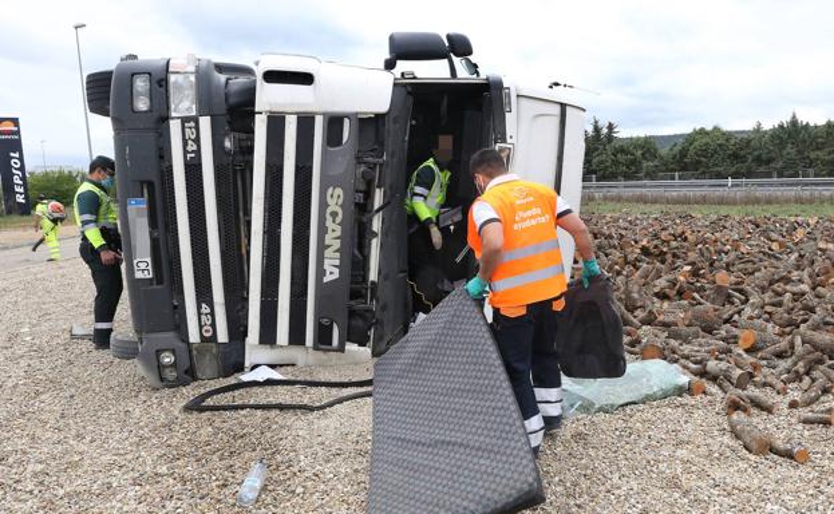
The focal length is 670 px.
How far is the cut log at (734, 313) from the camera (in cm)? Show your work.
Edges: (722, 321), (744, 305)
True size ≈ 26.0 cm
Size in pixels = √((744 - 722)² + (321 - 305)²) = 27 px
Distance = focal length × true size / size in pixels = 670 × 26.0 / 27 = 645.2 cm
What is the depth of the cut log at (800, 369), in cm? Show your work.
Edges: (784, 382), (820, 353)
True size ≈ 33.5 cm
Size in pixels = √((820 - 784)² + (382 - 353)²) = 46 px
Distance = focal length × true size / size in pixels = 670 × 33.5 / 46 = 487.9 cm
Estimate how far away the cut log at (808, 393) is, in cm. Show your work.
Edges: (792, 408), (828, 376)
True size ≈ 31.1 cm
Size in pixels = √((828 - 792)² + (408 - 376)²) = 48 px
Distance = focal length × true size / size in pixels = 670 × 31.1 / 48 = 434.1 cm
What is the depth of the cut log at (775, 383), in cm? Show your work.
Edges: (760, 377), (786, 392)
True size ≈ 20.7 cm
Size in pixels = √((786 - 760)² + (392 - 377)²) = 30 px
Distance = focal length × true size / size in pixels = 670 × 20.7 / 30 = 462.3 cm
